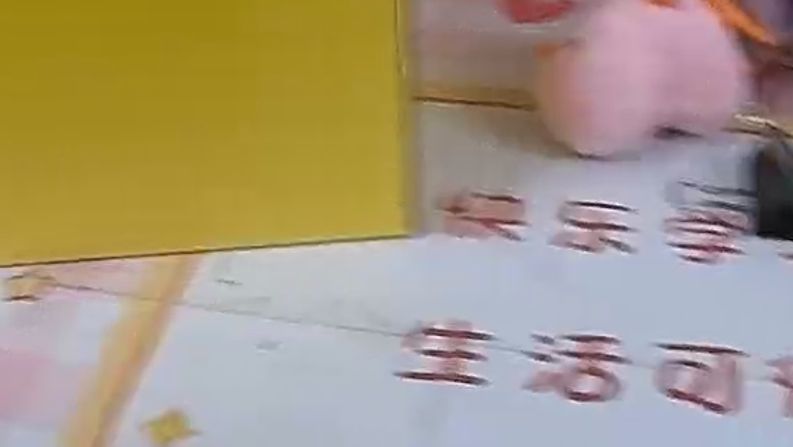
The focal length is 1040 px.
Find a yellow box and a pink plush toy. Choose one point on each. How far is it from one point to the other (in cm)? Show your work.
Yellow box: at (39, 14), depth ≈ 25.4 cm
Pink plush toy: at (648, 64), depth ≈ 34.9 cm
Gap in the image plane ≈ 17.3 cm
Depth gap = 34.9 - 25.4 = 9.5 cm
Straight-line distance = sqrt(gap in the image plane^2 + depth gap^2) = sqrt(17.3^2 + 9.5^2) = 19.7 cm
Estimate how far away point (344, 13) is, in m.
0.272
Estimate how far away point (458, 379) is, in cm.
28.7
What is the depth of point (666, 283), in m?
0.319
